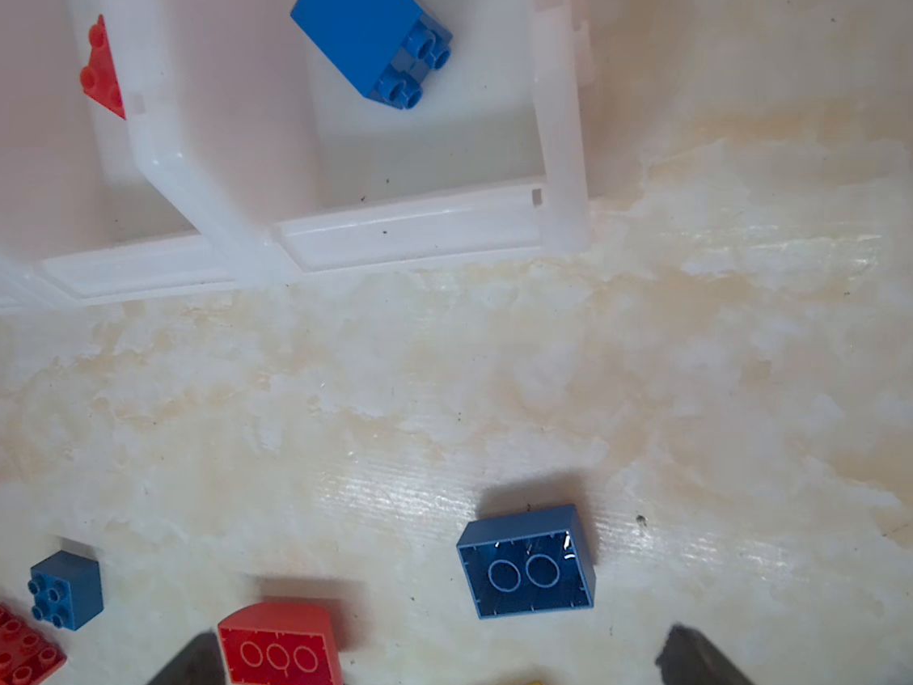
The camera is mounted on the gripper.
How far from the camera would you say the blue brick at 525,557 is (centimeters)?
The range from the camera to the blue brick at 525,557 is 22 cm.
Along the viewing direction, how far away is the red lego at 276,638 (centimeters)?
The distance from the camera to the red lego at 276,638 is 27 cm.
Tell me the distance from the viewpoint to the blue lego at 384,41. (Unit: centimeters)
The camera is separated from the blue lego at 384,41 by 18 cm.
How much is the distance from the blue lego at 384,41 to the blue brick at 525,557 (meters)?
Going straight from the blue lego at 384,41 to the blue brick at 525,557 covers 0.18 m.
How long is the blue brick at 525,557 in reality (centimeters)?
Tip to tip, the blue brick at 525,557 measures about 5 cm.
